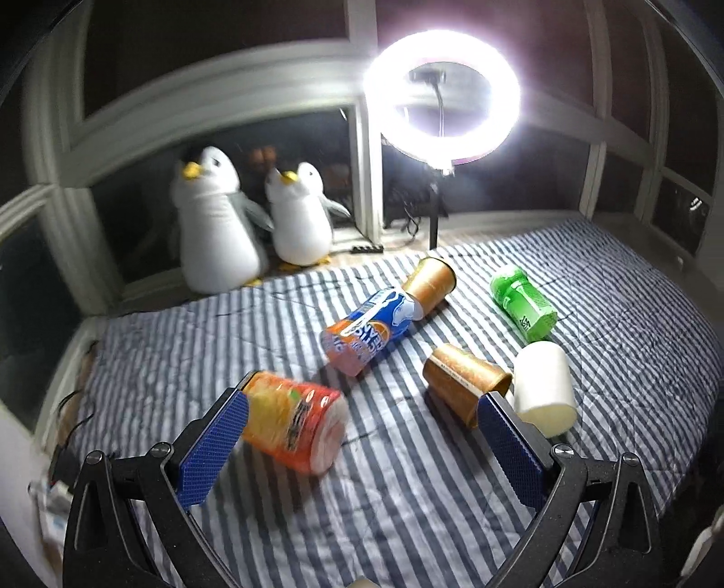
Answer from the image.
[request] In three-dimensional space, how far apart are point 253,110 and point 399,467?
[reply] 60.9cm
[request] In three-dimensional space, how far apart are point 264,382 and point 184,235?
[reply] 37.1cm
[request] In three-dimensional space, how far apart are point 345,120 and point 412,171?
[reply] 19.9cm
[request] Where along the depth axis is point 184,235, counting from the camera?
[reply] 43.5cm
